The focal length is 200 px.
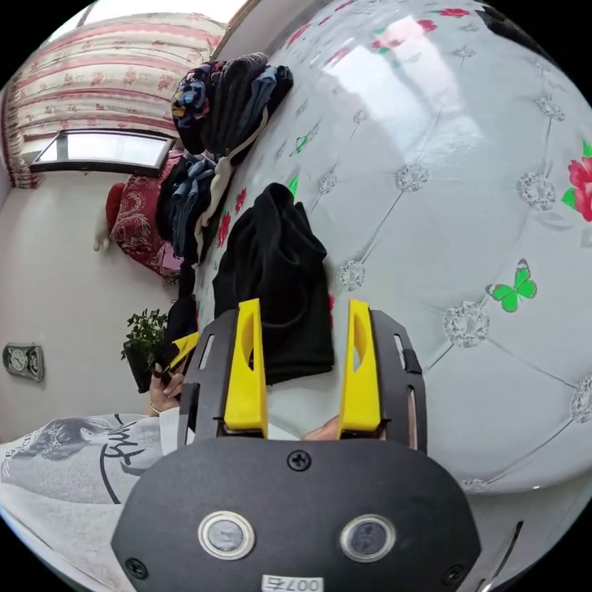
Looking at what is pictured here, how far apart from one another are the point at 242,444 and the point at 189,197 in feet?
2.98

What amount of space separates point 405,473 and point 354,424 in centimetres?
2.4

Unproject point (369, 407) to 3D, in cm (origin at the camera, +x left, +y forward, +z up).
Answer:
(-2.6, 6.1, -3.9)

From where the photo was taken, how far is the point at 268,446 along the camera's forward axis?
0.147 ft

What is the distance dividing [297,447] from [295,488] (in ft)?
0.04

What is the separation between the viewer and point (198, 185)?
0.74 m

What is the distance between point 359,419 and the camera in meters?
0.06

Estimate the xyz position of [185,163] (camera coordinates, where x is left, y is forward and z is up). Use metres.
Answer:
(0.519, 0.758, 0.640)

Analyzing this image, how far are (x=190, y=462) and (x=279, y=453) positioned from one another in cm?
2.5

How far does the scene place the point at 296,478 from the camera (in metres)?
0.04

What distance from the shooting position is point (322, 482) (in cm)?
3.7

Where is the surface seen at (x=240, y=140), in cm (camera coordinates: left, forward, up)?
(18.9, 56.3, 54.2)

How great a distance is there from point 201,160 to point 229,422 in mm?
1084

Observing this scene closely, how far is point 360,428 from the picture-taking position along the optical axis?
0.06 m

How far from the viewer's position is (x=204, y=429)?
0.05 m

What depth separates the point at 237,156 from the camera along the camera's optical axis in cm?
63.6

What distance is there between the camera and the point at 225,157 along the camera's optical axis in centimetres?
63.3
